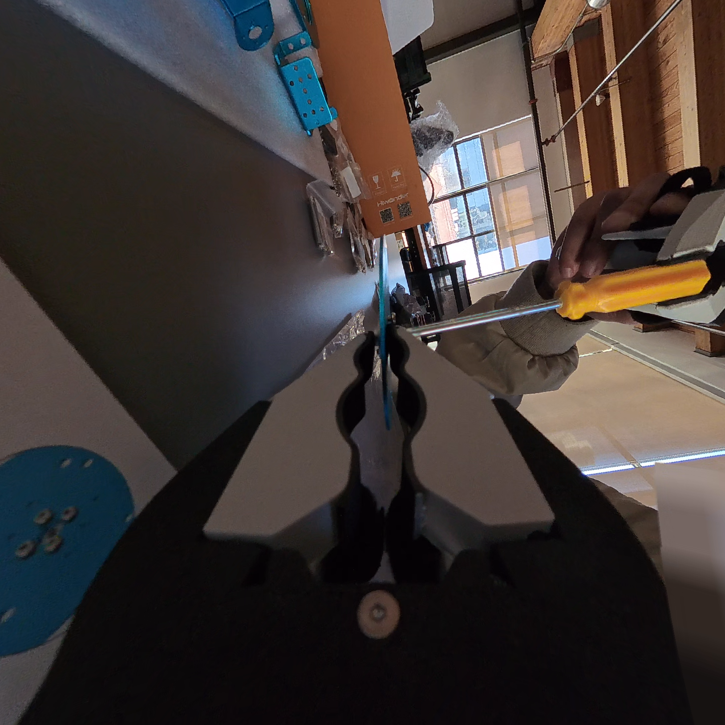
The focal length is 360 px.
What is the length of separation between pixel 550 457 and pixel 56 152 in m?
0.140

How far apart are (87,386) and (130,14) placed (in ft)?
0.426

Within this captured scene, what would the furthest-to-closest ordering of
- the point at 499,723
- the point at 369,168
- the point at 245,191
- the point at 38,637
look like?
the point at 369,168 > the point at 245,191 > the point at 38,637 > the point at 499,723

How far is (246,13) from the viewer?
0.203m

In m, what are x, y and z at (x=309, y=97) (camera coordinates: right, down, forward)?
(-0.038, -0.198, 0.272)

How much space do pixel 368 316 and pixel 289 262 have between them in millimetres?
175

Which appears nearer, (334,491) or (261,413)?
(334,491)

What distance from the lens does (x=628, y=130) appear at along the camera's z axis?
387.1cm

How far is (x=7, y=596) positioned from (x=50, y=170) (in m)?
0.092

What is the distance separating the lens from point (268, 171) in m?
0.218

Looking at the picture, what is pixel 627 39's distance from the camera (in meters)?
3.638

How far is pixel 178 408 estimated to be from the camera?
0.114 meters

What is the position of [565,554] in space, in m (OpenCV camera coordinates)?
(0.035, 0.032, 0.058)

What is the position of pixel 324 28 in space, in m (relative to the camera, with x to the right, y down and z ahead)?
(-0.041, -0.370, 0.403)

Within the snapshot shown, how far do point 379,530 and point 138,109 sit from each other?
0.850 feet

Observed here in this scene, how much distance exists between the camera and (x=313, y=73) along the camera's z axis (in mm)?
261

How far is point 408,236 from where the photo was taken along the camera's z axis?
256.5 centimetres

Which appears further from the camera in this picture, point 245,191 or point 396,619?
point 245,191

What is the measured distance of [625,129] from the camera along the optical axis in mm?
3874

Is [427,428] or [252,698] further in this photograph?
[427,428]

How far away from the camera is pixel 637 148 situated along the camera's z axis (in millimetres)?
3895

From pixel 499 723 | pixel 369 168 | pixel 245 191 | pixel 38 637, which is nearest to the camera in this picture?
pixel 499 723

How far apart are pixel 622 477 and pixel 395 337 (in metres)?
3.004
